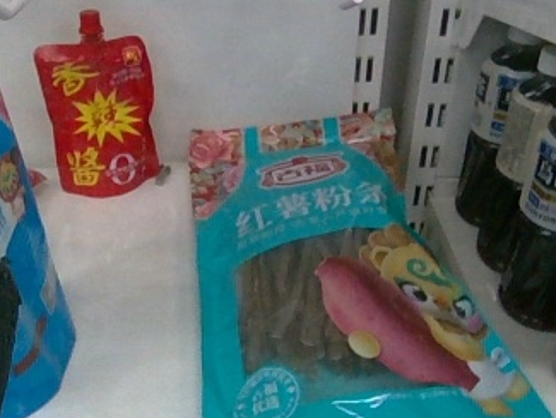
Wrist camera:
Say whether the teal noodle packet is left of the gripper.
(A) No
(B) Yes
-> (A)
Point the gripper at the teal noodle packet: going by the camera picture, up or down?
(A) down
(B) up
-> (A)
